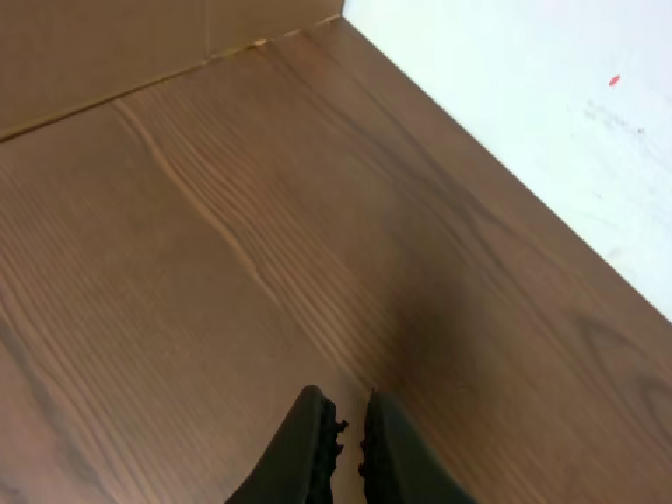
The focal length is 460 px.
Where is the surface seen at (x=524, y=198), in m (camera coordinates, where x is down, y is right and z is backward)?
(-0.068, 0.236, -0.562)

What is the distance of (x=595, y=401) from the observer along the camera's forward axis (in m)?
0.454

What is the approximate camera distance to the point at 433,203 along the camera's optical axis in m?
0.525

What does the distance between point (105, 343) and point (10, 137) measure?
0.774 feet

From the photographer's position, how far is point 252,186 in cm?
48.1

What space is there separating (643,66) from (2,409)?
615mm

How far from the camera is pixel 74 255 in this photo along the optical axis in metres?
0.407

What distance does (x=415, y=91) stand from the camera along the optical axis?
0.608 meters

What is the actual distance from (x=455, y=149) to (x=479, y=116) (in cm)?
5.0

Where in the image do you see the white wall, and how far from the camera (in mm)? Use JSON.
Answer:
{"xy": [626, 154], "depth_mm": 465}

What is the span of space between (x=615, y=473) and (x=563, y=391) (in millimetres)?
85

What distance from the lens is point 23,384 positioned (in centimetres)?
35.3

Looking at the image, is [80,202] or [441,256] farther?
[441,256]

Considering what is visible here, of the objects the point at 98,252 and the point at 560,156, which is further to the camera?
the point at 560,156

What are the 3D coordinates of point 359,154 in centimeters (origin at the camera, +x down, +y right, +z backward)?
(-11.4, 2.8, -53.4)

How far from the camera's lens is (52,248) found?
0.405 meters

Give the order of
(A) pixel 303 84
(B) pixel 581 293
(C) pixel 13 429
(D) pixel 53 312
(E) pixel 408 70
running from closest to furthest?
(C) pixel 13 429 < (D) pixel 53 312 < (B) pixel 581 293 < (A) pixel 303 84 < (E) pixel 408 70

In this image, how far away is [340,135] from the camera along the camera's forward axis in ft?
1.777
